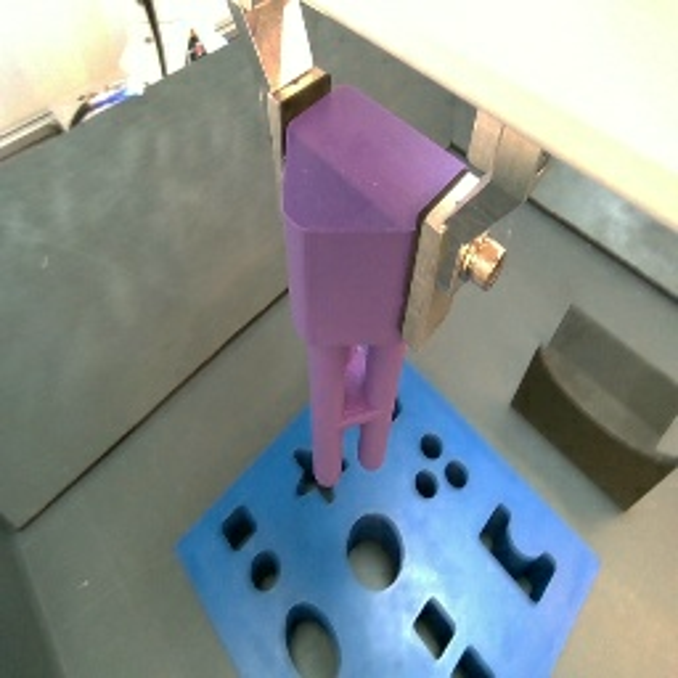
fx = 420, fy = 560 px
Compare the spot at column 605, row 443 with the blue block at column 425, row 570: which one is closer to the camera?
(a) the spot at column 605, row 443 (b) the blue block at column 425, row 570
b
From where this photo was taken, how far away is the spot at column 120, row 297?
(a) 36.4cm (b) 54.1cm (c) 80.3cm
a
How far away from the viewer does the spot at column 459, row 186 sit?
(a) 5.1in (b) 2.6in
a
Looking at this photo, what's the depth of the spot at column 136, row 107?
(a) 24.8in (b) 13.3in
b
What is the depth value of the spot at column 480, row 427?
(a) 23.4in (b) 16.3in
b
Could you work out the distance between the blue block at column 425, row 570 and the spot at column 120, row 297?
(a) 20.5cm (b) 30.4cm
b
